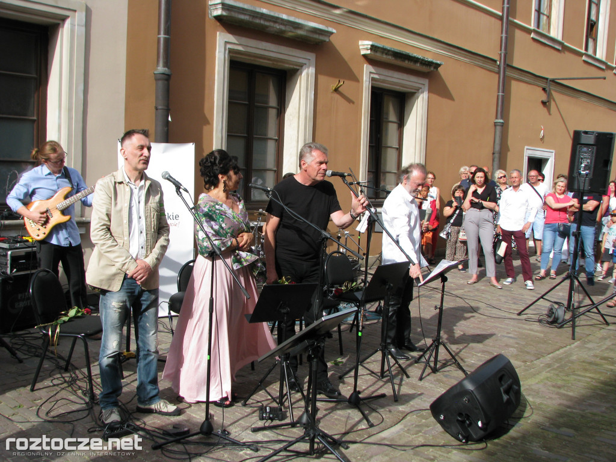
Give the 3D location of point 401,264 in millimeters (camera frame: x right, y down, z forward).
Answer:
(818, 297, 5031)

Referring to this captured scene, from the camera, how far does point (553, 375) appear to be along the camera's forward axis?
5.43m

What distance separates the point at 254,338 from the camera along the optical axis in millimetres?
4855

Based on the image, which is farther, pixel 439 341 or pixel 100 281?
pixel 439 341

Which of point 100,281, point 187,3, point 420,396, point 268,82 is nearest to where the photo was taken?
point 100,281

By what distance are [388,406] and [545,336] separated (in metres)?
3.18

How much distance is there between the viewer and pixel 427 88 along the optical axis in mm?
11664

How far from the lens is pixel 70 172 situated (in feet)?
20.9

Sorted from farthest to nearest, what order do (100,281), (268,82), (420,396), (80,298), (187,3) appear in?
(268,82), (187,3), (80,298), (420,396), (100,281)

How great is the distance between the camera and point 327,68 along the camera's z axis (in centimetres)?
966

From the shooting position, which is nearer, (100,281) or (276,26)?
(100,281)

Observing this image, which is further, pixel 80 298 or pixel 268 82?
pixel 268 82

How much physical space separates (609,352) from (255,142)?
18.9 ft

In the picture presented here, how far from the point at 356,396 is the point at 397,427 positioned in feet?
1.32

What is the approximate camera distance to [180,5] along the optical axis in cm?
762

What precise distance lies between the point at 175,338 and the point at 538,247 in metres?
10.9

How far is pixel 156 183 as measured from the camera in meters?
4.17

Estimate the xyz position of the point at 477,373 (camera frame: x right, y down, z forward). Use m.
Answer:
(1.21, 1.02, 4.11)

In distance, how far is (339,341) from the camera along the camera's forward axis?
574 centimetres

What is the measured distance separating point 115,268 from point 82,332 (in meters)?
0.93

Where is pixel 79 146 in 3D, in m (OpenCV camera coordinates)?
(-2.66, -0.98, 6.69)

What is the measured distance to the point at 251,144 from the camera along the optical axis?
357 inches

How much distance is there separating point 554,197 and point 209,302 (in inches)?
339
